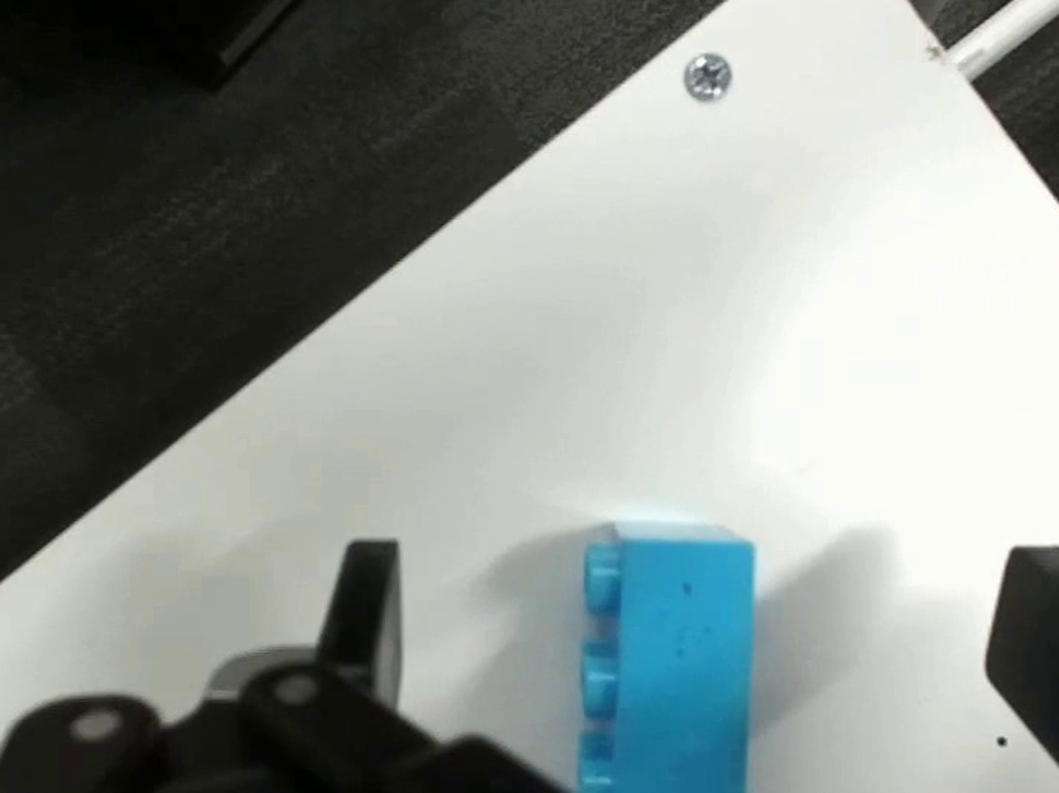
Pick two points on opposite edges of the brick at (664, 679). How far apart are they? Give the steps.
True span ≈ 2.5 cm
Opposite edges: (582, 677), (751, 683)
Span in pixels = √((751 - 582)² + (683 - 677)²) = 169 px
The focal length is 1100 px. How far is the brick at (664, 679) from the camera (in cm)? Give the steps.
Distance = focal length · true span / span in pixels = 1100 · 2.5 / 169 = 16.3 cm
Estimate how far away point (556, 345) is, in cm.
19.0
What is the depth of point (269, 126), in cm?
100.7
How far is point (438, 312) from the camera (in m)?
0.191
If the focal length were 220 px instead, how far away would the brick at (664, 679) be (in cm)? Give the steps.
Distance = focal length · true span / span in pixels = 220 · 2.5 / 169 = 3.3 cm
